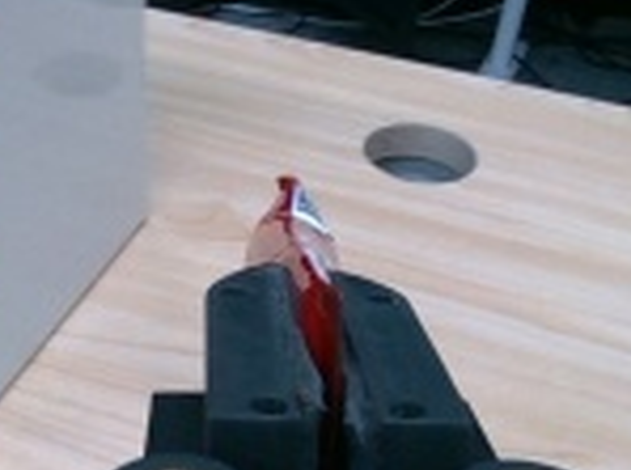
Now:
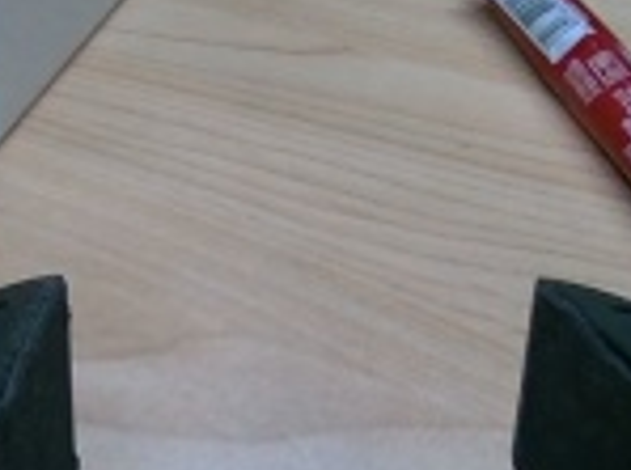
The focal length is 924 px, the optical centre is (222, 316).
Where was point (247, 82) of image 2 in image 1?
[164, 379]
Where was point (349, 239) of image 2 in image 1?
out of view
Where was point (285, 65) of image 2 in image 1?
[194, 365]
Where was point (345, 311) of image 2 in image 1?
out of view
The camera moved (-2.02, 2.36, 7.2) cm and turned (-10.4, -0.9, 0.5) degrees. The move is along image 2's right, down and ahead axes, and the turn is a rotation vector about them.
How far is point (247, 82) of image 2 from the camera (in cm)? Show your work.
Same point in image 1: (164, 379)
Lens distortion: small
With the camera's turn undone = (164, 379) rotated by (10.4, 0.9, -0.5) degrees = (178, 211)
Shift in y = 211 - 82 = 129 px
Pixels from centre = 211 - 316 = -105 px
Depth = (focal length * move down - pixels from centre * move ahead) / shift = (924 * 2.36 - (-105) * 7.2) / 129 = (2180.64 - (-756)) / 129 = 2936.64 / 129 = 22.8 cm
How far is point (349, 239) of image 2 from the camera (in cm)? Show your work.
Same point in image 1: out of view, so can't triangulate
Depth ~ 19.6 cm
